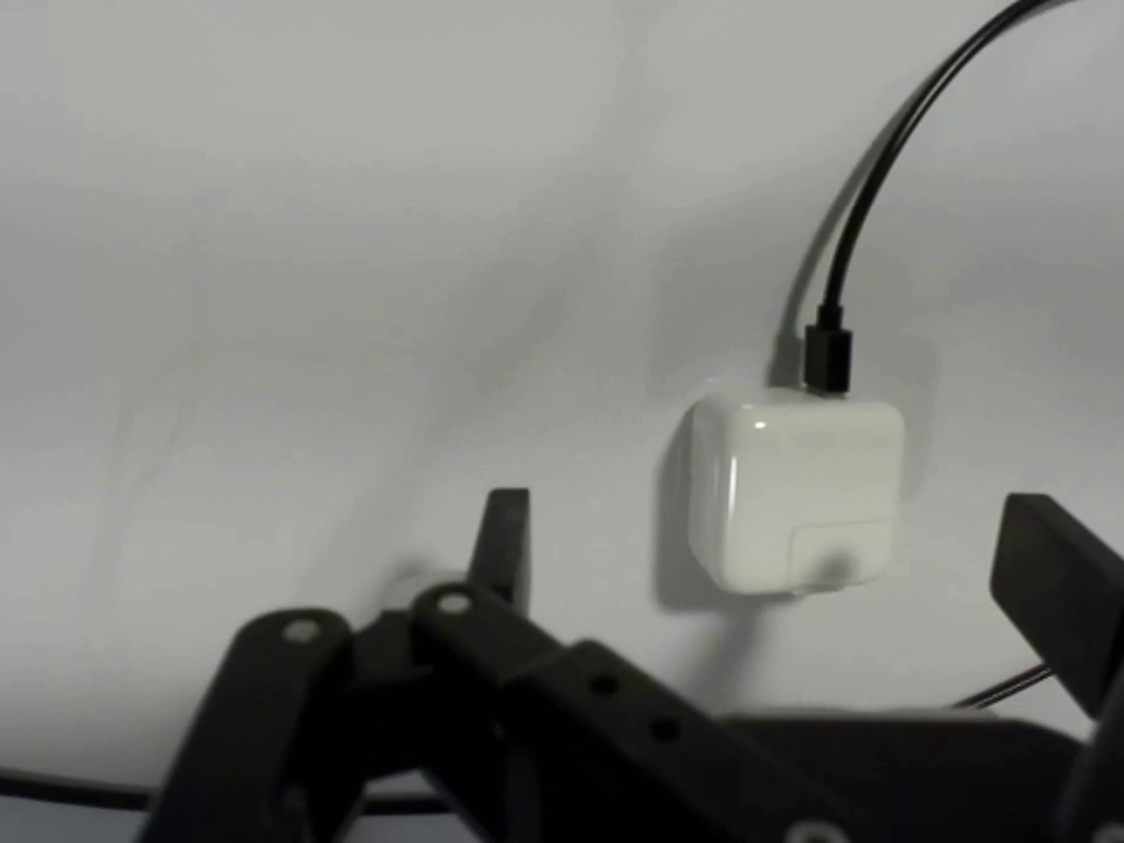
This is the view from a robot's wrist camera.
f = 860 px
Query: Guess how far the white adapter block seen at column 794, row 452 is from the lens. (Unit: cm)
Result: 20.0 centimetres.
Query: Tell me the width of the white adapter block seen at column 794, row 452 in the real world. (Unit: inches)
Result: 2.0 inches.
